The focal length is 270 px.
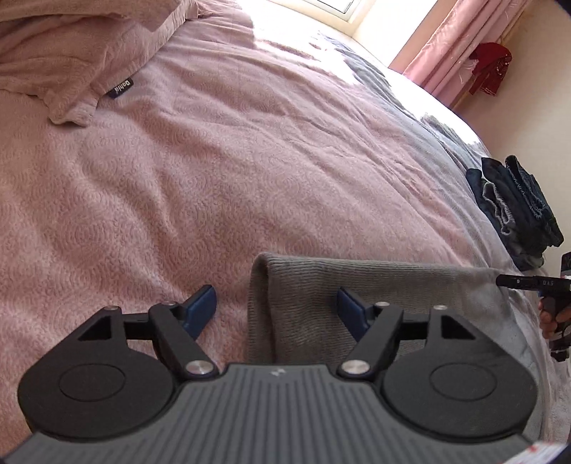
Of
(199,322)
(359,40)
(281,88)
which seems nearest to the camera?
(199,322)

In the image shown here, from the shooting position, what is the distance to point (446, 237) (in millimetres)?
296

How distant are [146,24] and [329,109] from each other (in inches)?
10.56

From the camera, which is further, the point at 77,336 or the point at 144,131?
the point at 144,131

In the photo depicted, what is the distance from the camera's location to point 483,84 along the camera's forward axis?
1.31m

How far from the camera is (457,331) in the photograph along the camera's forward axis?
73 mm

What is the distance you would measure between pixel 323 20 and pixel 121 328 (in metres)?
2.50

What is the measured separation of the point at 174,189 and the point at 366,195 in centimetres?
16.8

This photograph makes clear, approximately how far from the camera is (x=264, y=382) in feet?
0.18

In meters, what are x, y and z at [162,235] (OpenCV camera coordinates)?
(-0.070, 0.005, 0.152)

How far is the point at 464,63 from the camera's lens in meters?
1.25

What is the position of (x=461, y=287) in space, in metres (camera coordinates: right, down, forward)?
(0.182, 0.060, 0.211)

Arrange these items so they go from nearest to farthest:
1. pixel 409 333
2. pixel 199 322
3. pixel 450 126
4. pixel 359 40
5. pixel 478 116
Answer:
pixel 409 333 → pixel 199 322 → pixel 450 126 → pixel 478 116 → pixel 359 40

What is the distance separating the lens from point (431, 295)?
0.18 m

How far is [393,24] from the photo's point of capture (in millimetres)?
1414

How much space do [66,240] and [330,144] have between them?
265mm

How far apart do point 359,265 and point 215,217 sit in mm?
95

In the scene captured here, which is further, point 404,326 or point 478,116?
point 478,116

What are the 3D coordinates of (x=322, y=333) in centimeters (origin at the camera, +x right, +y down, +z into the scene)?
(2.5, 6.0, 13.9)

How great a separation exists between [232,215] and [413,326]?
0.13 m

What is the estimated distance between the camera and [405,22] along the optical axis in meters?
1.29

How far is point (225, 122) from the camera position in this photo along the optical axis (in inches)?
9.17

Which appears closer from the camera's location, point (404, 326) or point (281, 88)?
point (404, 326)
